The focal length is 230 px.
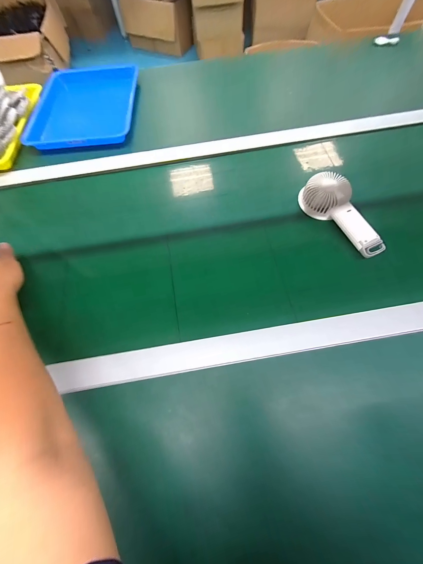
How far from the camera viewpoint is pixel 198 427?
0.48 meters

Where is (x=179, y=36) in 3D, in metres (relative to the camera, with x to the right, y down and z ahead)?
(-0.282, -2.128, 1.974)

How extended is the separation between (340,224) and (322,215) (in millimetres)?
39

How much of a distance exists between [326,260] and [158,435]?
0.48 metres

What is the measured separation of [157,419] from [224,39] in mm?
2468

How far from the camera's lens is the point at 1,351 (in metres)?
0.25

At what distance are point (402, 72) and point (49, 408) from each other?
1330 mm

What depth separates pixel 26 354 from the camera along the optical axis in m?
0.26

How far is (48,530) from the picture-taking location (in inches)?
6.26

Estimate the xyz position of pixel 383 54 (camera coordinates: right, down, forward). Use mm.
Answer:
(631, -835, 836)

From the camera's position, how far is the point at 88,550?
162 mm

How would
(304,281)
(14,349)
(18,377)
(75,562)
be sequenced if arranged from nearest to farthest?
(75,562) < (18,377) < (14,349) < (304,281)

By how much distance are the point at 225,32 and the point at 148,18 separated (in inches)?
30.46

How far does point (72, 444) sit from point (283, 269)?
42.7 centimetres

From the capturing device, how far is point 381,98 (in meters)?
0.91

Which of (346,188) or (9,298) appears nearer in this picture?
(9,298)

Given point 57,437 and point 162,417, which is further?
point 162,417

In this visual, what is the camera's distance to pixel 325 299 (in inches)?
18.15

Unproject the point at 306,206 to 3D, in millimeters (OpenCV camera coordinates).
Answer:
(183, -145, 436)

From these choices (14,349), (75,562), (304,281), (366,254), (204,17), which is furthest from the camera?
(204,17)

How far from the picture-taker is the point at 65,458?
0.656 ft

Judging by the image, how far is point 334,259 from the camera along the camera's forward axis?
1.442ft

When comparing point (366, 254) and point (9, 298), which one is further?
point (366, 254)
